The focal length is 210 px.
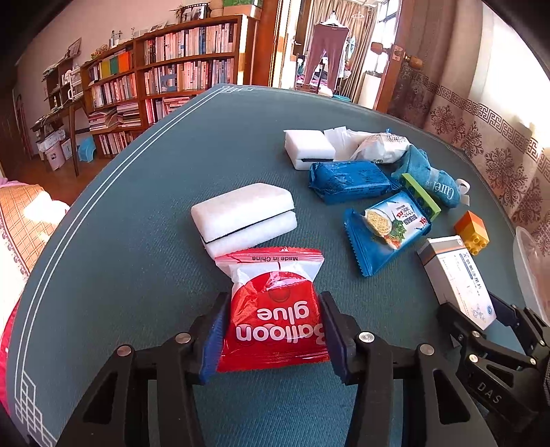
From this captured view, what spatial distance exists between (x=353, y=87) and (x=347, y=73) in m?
0.336

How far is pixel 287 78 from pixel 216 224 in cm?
303.9

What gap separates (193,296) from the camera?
12.8 cm

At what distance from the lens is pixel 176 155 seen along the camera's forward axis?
0.223 metres

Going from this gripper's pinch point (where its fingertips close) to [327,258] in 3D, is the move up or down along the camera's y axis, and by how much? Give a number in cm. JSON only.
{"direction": "up", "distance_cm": 2.3}

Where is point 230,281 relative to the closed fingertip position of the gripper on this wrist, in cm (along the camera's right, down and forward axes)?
(-3.0, -0.8, 0.7)

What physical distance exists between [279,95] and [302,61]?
2703mm

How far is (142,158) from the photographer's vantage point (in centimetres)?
21.6

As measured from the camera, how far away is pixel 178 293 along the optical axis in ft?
0.417

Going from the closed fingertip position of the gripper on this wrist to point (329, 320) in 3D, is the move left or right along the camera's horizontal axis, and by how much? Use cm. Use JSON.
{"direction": "right", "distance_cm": 2.4}

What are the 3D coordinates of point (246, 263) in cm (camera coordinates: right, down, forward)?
(-1.6, 1.1, 11.0)

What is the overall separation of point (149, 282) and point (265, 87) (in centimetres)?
53.8

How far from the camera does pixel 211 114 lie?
30.5cm

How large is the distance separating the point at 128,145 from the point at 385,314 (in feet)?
1.222

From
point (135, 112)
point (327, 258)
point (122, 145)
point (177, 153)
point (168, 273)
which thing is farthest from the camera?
point (122, 145)

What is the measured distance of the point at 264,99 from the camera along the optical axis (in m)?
0.369

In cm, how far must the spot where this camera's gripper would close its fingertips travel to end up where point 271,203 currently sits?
6.1

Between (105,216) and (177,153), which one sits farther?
(177,153)

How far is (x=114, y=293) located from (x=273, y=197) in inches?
5.37

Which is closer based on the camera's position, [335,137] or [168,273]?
[168,273]

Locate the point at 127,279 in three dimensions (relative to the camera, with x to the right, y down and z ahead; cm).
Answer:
(-11.0, 2.8, 12.6)

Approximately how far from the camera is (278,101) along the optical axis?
1.210 feet

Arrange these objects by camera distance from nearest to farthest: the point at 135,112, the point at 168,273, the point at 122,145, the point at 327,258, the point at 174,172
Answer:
1. the point at 168,273
2. the point at 327,258
3. the point at 174,172
4. the point at 135,112
5. the point at 122,145

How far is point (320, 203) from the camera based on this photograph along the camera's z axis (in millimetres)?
192

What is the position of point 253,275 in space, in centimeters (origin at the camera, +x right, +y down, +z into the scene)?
(-1.2, 1.7, 10.7)

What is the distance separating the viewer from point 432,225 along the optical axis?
196 millimetres
